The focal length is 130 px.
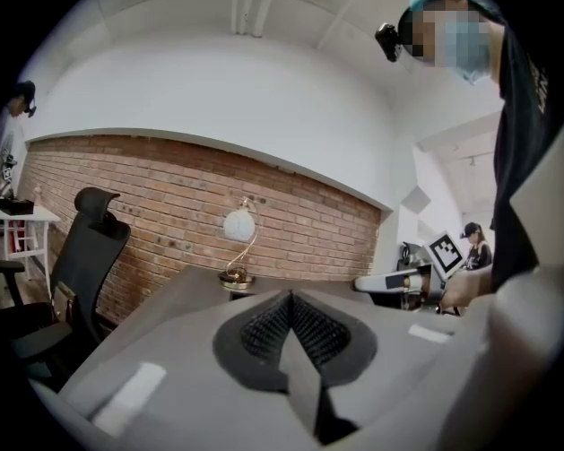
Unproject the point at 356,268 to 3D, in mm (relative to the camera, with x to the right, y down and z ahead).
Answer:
(601, 350, 984)

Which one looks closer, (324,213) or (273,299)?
(273,299)

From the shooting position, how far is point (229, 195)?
724 millimetres

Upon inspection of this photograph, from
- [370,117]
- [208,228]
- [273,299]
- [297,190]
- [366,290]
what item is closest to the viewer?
[273,299]

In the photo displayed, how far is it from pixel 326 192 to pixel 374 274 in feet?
2.705

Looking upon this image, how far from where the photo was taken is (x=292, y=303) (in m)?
0.103

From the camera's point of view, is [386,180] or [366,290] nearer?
[366,290]

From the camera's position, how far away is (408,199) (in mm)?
864

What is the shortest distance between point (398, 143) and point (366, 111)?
0.434m

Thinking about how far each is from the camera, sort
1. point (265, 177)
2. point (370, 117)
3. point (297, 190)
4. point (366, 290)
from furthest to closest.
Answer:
point (370, 117) > point (297, 190) > point (265, 177) > point (366, 290)

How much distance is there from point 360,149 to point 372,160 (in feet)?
0.483

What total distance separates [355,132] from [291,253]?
101.5 centimetres

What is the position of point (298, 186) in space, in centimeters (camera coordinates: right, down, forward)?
(10.3, -24.7, 84.2)

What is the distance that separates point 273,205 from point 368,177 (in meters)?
0.729

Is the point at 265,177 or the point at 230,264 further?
the point at 265,177

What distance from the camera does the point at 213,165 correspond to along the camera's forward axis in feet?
2.281

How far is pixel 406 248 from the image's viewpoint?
866 mm

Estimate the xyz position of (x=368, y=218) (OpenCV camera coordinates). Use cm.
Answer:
(73.5, -6.1, 102.5)

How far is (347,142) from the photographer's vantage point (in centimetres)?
80.3

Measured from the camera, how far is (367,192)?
0.844 m

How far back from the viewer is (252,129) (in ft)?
2.051

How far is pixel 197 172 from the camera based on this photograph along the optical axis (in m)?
0.670

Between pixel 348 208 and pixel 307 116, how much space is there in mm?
709
